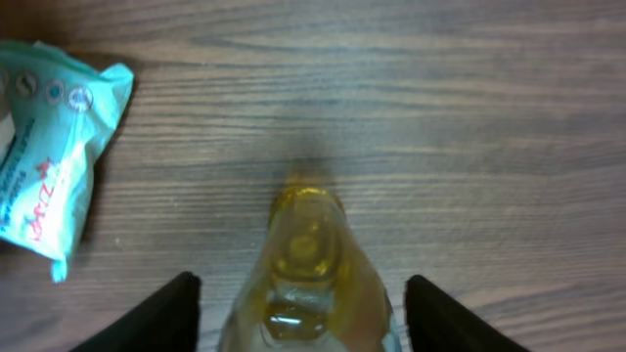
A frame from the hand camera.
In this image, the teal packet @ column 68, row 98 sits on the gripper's left.
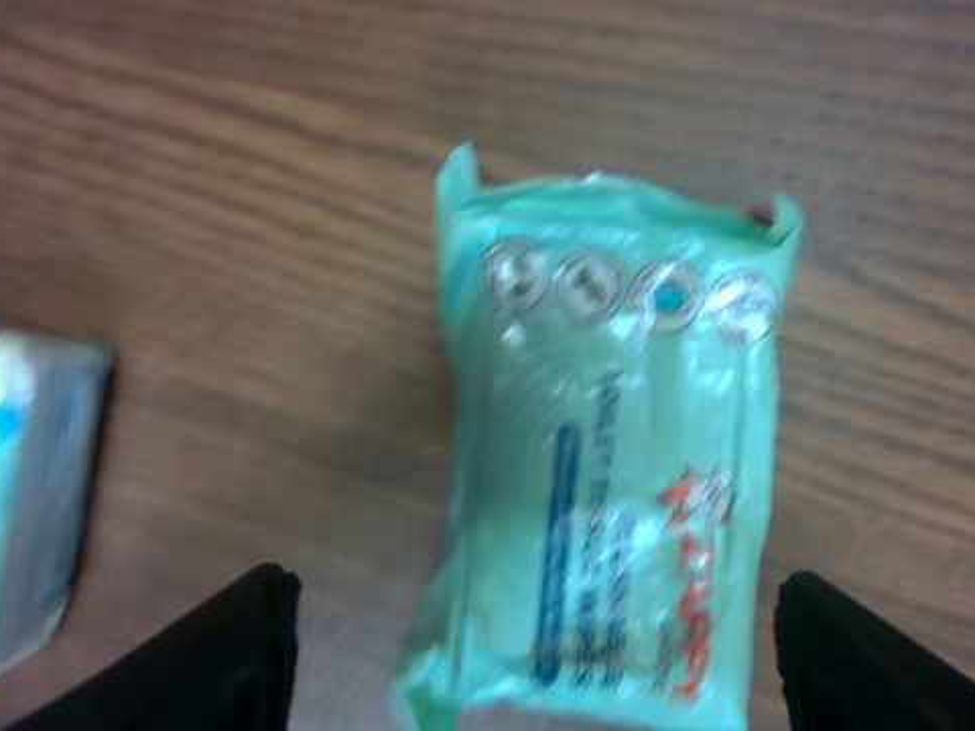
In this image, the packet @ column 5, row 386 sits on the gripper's left.
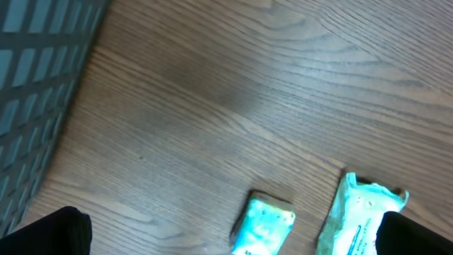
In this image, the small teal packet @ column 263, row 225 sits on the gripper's right.
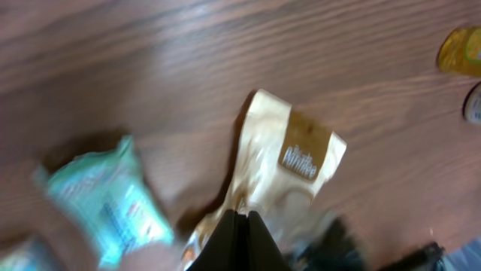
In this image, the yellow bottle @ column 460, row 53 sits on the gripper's right.
